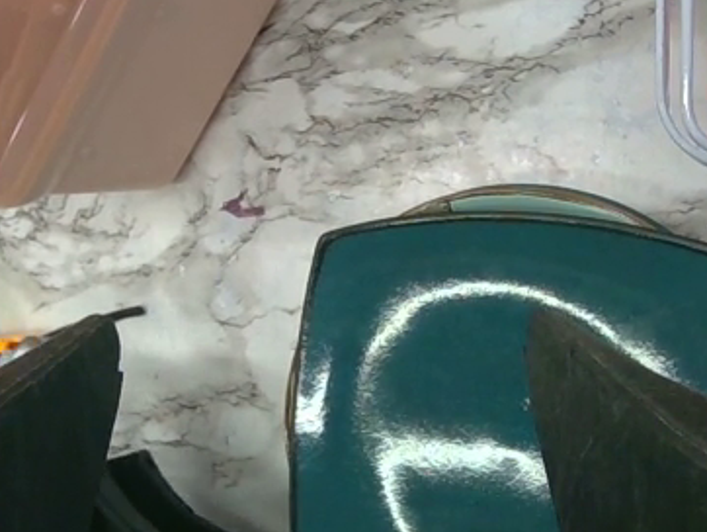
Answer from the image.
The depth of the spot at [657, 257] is 0.267m.
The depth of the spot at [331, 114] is 0.376m.
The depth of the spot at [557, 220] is 0.286m.
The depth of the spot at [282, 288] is 0.390m.
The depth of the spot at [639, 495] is 0.093m.
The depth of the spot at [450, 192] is 0.345m.
